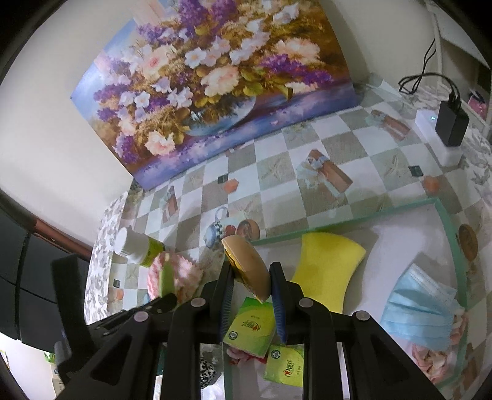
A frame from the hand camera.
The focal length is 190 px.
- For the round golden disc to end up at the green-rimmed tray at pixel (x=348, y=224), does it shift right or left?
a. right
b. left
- a
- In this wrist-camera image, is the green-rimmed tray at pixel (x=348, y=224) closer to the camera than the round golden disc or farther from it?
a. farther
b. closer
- a
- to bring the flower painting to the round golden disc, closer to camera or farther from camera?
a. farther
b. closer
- b
